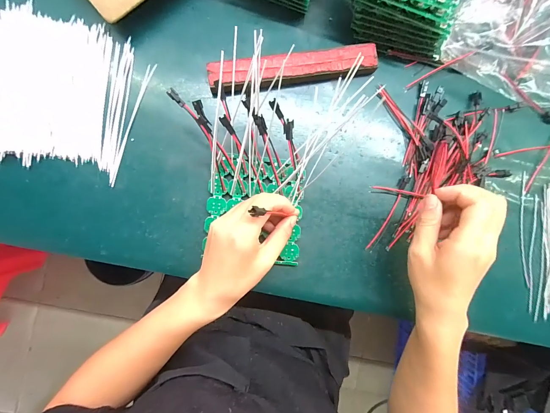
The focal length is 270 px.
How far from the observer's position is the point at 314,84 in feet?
1.065

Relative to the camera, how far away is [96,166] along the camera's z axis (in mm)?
301

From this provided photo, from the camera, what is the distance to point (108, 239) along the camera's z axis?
30.2 centimetres

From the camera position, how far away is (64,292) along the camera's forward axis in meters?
1.008

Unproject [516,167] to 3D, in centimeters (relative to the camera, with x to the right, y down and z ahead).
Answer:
(30.6, -5.0, 34.3)

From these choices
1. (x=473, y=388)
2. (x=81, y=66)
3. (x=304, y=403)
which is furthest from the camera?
(x=473, y=388)

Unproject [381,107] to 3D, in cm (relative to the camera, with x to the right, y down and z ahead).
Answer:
(13.1, -12.2, 33.1)

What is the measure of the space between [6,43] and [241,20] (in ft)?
0.843

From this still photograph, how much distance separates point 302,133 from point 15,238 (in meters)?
0.344

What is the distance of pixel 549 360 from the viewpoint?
634 mm

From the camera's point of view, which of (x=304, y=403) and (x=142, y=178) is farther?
(x=142, y=178)

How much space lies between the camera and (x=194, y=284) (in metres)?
0.273

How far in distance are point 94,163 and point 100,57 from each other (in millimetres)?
120

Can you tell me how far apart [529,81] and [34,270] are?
1.338 m

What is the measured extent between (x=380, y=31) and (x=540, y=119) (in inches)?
9.37

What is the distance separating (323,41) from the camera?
0.328 m

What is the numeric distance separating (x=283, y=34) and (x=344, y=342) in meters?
0.500

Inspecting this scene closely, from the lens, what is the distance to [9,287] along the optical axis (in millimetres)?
870

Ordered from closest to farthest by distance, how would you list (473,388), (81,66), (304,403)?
(304,403) → (81,66) → (473,388)

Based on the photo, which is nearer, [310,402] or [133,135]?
[310,402]

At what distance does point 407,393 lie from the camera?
31.0cm

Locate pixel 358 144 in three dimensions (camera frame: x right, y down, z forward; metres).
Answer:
(0.102, -0.076, 0.330)

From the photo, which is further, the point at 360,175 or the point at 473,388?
the point at 473,388
